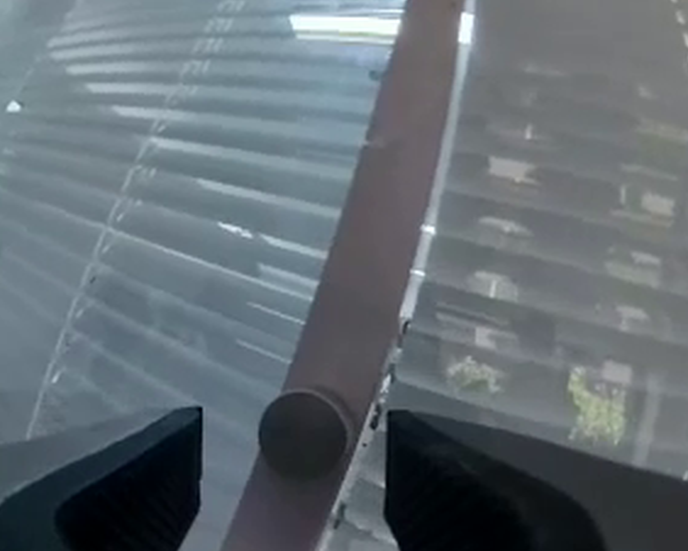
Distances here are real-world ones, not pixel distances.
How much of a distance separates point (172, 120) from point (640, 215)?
0.25 metres

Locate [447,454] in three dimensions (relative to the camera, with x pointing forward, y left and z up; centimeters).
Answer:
(6.9, -2.0, -3.4)

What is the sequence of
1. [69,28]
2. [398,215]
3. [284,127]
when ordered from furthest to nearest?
[69,28], [284,127], [398,215]

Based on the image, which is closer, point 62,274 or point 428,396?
point 428,396

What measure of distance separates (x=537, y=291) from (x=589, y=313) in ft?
0.07

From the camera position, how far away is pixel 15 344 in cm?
19.4

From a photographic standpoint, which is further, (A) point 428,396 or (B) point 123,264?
(B) point 123,264

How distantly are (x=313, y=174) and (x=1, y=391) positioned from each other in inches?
10.02

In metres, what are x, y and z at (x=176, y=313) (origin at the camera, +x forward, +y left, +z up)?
(0.170, 0.081, -0.020)

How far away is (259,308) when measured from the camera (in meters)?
0.16

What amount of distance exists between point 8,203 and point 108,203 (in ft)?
0.42

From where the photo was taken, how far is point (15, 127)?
249 millimetres

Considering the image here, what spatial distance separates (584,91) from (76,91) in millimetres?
358

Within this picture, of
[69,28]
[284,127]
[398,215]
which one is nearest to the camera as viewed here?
[398,215]

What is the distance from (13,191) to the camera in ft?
0.75

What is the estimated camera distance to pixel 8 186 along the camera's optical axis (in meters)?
0.23

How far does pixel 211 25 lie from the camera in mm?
215

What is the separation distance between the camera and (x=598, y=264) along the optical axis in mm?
138

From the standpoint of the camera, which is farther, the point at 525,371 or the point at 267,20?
the point at 267,20

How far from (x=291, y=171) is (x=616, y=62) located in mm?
174

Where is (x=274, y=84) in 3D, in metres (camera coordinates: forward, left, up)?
(0.190, 0.038, 0.109)

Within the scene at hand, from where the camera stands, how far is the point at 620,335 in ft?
0.43

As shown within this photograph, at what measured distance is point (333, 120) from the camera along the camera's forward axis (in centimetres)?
17.8
